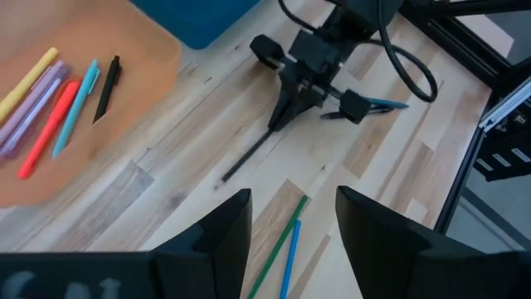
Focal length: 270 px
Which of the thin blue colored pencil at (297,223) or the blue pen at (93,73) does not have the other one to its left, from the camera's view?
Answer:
the blue pen
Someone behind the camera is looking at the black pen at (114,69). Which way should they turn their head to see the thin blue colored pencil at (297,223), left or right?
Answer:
right
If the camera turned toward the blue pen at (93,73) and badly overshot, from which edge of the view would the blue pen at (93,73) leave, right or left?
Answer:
right
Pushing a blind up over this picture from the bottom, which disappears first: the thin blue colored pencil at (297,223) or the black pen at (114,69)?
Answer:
the thin blue colored pencil
